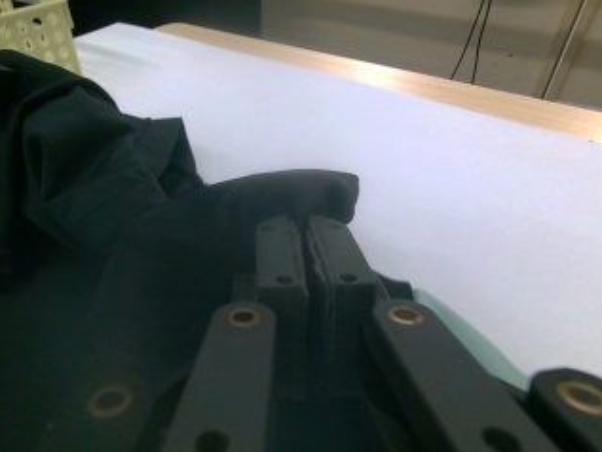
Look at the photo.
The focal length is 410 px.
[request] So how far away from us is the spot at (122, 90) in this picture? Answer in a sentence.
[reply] The spot at (122, 90) appears at a camera distance of 0.398 meters.
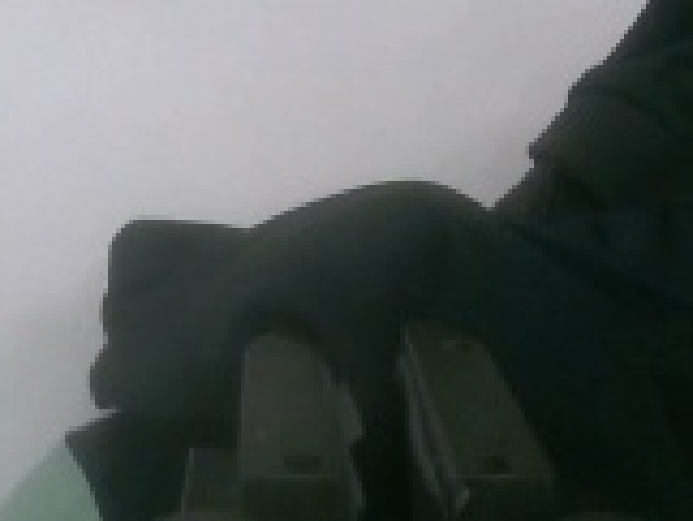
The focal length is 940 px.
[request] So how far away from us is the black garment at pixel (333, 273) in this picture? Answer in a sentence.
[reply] The black garment at pixel (333, 273) appears at a camera distance of 0.115 meters.
